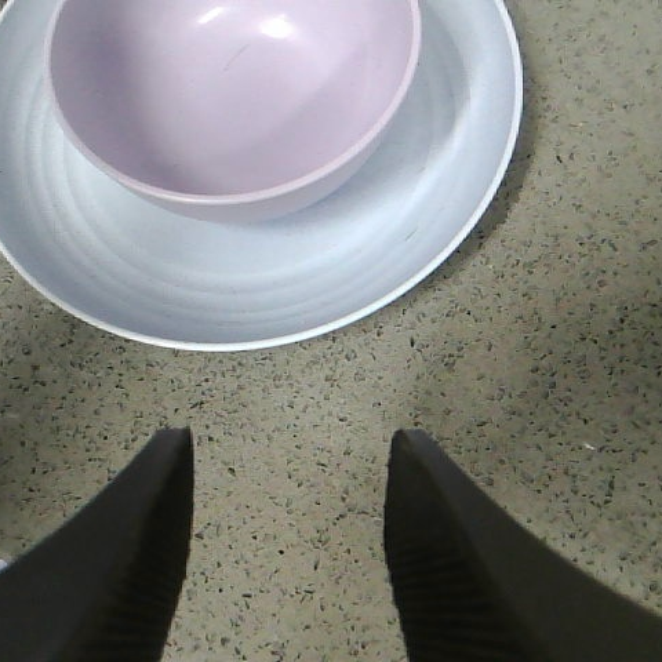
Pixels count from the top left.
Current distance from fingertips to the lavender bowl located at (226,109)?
About 0.209 metres.
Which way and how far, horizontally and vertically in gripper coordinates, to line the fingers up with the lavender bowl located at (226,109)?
Left: 0.027 metres and up: 0.046 metres.
